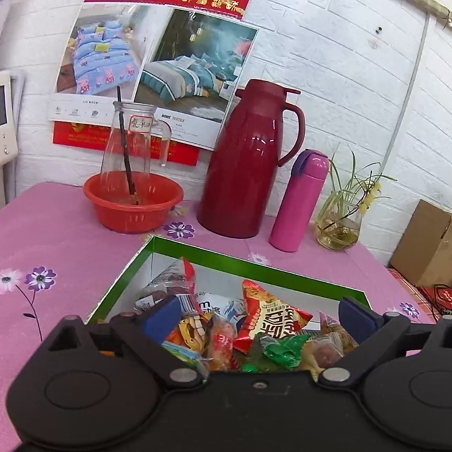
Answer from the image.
> Is the dark red thermos jug small enough across to fit a 10in opening? Return a boolean.
true
> Identify whichever of the small green foil packet and the pink flowered tablecloth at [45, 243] lies farther from the camera.
The pink flowered tablecloth is the more distant one.
> Could you tell me whether the pink flask would fit into a gap 2in wide? Return a boolean.
false
> In three-dimensional space, how far apart are the dark red thermos jug at [250, 160] and the small green foil packet at [282, 349]?
Estimated: 14.1in.
> The pink flask is how far from the camera?
I'd say 18.4in.
> The green-rimmed box or the dark red thermos jug: which one is nearer the camera?
I'd say the green-rimmed box.
